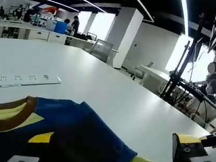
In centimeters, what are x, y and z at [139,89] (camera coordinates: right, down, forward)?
(15.4, 3.9, 53.1)

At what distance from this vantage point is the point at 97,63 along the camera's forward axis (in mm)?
664

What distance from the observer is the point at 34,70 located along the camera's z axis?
28.8 cm

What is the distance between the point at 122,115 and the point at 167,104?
34.2 cm

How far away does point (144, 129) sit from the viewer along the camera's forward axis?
9.57 inches

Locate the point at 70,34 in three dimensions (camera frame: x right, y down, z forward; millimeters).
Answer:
(-828, -1014, 2193)

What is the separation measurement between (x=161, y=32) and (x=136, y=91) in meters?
4.819

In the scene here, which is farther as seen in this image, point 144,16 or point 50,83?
point 144,16

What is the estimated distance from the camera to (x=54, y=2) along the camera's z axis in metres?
4.871

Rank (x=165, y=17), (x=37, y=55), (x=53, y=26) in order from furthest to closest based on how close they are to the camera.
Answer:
(x=165, y=17), (x=53, y=26), (x=37, y=55)

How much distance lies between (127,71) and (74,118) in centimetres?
457.5

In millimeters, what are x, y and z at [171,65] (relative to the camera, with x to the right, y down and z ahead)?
(2563, -651, 4009)

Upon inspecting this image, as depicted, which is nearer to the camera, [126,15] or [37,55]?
[37,55]

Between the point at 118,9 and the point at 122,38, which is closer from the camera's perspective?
the point at 122,38

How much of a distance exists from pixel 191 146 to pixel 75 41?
9.106 ft

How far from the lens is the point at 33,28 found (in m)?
1.620

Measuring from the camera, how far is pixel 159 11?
10.461ft

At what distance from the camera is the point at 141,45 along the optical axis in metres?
4.678

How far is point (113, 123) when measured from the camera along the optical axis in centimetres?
22.5

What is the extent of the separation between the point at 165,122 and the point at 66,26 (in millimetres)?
2406

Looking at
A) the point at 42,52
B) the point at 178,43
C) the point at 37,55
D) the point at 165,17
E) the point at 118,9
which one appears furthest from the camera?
the point at 118,9

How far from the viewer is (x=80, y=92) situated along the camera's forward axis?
0.292m

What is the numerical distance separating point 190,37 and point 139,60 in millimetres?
2603
